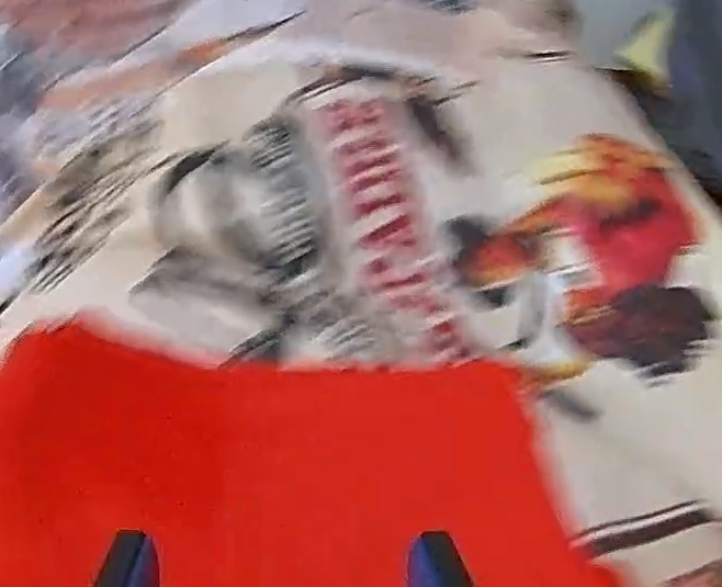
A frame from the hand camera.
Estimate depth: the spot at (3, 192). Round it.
43cm

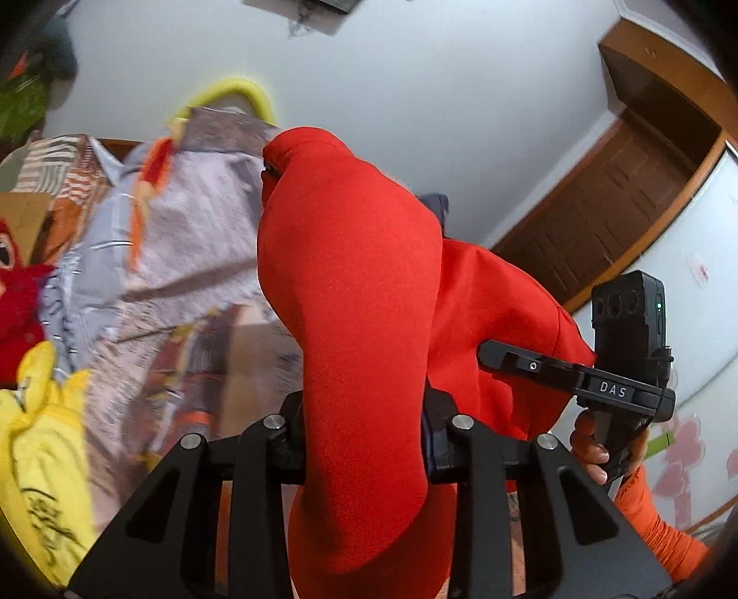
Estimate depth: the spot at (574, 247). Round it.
162cm

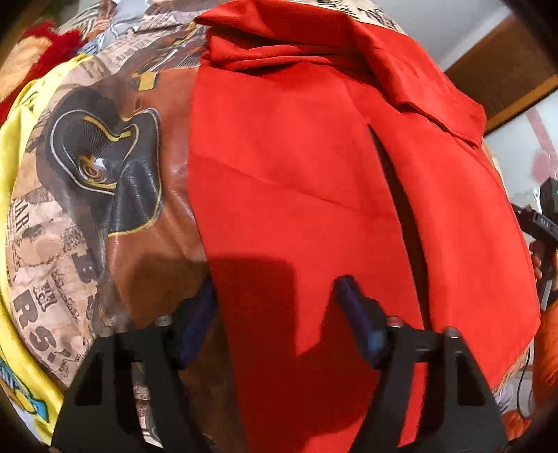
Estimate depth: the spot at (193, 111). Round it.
13cm

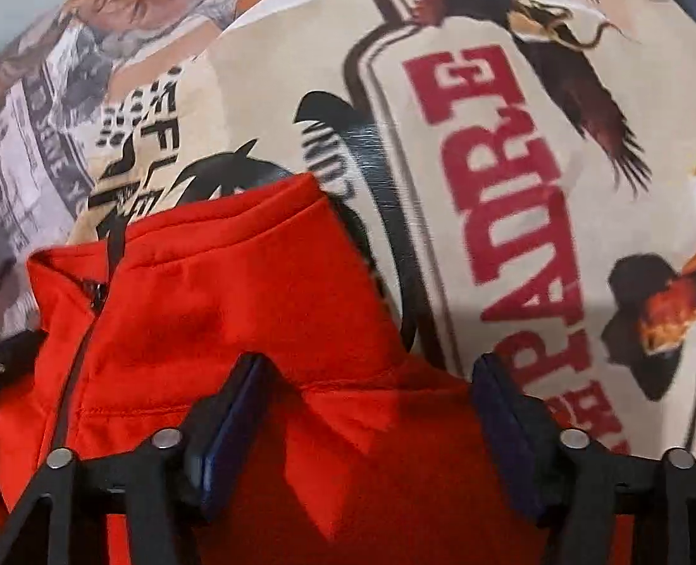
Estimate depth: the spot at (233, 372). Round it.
10cm

